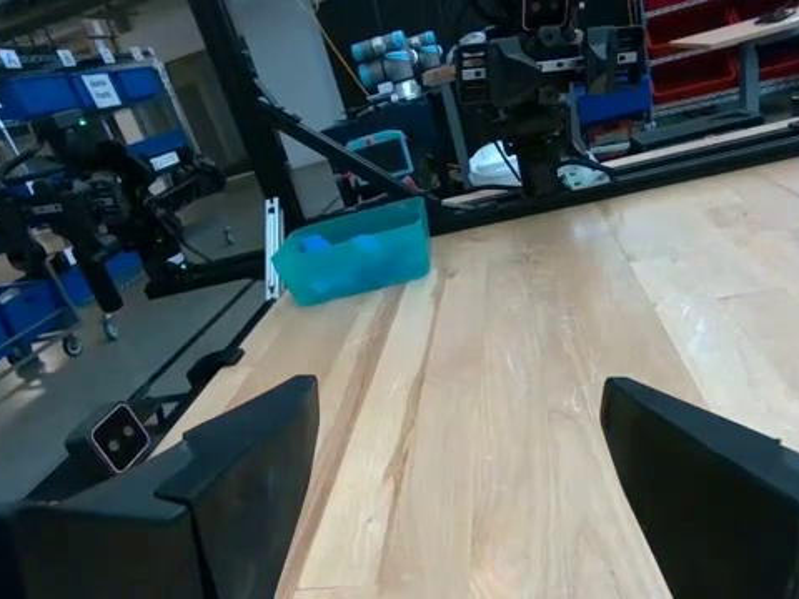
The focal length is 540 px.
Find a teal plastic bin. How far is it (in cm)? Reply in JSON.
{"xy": [353, 255], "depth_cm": 62.0}
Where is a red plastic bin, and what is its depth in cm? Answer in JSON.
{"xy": [674, 84], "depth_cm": 383.3}
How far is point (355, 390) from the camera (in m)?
0.449
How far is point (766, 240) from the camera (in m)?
0.485
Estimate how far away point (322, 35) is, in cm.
347.8
